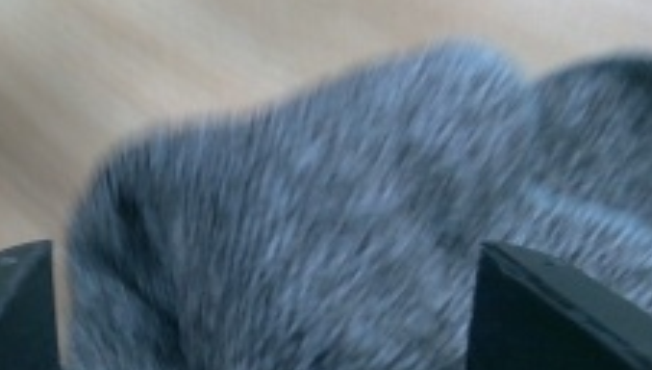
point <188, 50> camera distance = 0.216 m.
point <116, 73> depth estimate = 0.209 m.
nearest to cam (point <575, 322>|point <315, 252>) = Point <575, 322>.
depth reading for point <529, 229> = 0.146 m.
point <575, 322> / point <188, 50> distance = 0.168 m.
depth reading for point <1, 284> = 0.076 m.
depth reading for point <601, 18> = 0.219 m.
